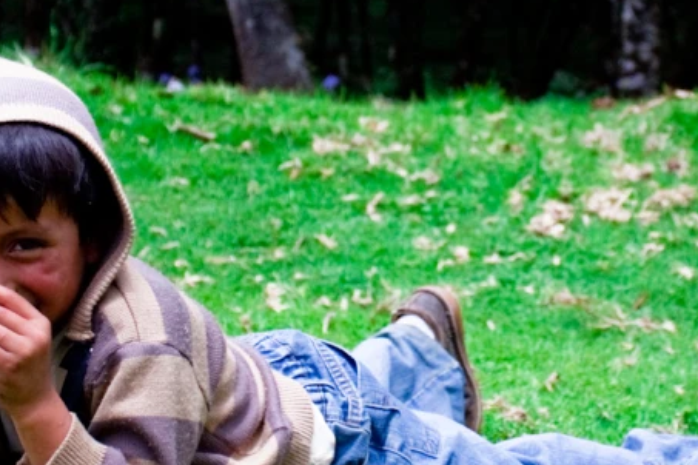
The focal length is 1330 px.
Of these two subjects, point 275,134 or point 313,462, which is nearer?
point 313,462

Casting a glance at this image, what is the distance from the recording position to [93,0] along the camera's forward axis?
1498 centimetres

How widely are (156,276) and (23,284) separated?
42cm

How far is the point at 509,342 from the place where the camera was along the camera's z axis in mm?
5444

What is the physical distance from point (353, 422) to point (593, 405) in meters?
1.84

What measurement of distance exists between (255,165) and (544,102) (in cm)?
326

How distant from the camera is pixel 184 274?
6081 millimetres

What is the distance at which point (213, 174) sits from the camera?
24.4 feet

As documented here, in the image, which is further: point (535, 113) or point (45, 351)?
point (535, 113)

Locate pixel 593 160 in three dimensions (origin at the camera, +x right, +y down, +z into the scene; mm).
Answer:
(1430, -420, 7819)

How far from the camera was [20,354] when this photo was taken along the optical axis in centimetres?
242

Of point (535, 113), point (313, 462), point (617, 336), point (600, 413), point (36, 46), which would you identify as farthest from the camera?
point (36, 46)

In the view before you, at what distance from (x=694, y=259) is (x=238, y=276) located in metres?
2.22

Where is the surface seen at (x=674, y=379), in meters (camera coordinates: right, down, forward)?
(1.24, 0.56, 5.16)

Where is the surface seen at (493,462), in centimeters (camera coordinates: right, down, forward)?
(35, 56, 330)

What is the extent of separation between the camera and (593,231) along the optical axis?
22.4ft

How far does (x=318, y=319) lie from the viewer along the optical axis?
545 cm

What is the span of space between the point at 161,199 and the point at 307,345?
3.85 m

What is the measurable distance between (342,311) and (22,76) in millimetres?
3028

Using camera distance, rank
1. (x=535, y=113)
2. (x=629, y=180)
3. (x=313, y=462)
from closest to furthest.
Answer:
(x=313, y=462), (x=629, y=180), (x=535, y=113)

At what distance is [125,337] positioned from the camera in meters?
2.66

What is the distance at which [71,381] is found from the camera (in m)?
2.72

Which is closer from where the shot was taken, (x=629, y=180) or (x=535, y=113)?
(x=629, y=180)
